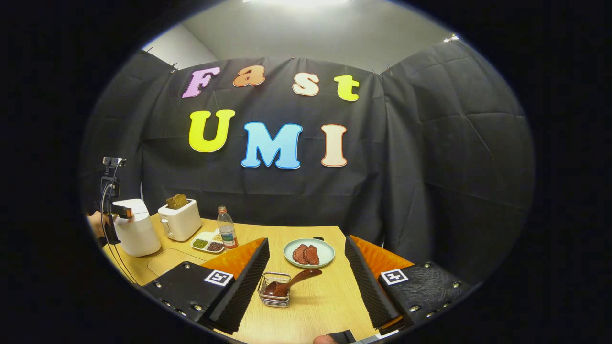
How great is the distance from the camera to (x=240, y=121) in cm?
82.3

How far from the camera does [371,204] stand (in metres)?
0.853

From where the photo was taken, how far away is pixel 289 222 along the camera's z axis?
2.884 ft

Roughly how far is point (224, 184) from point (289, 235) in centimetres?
50.9

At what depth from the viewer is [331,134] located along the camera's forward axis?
907 millimetres

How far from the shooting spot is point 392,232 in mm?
682

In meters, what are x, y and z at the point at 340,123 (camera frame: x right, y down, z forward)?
(0.211, -0.366, 0.921)

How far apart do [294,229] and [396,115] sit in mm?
1004

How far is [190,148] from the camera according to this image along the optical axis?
2.471 ft

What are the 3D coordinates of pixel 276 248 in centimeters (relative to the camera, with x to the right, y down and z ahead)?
(-12.5, 34.1, 55.2)

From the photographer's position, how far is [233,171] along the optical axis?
32.66 inches

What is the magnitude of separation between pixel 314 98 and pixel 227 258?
103.5 cm

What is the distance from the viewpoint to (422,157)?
0.641 m

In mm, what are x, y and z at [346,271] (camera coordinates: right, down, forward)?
(129, 364, 406)

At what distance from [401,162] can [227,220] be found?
0.904 m

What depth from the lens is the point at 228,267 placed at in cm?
7.8

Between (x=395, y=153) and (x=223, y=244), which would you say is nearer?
(x=223, y=244)

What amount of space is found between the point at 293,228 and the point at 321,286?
0.426 metres

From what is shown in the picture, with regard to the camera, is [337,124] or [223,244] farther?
[337,124]

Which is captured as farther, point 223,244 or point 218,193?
point 218,193

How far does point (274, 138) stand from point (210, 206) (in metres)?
0.622
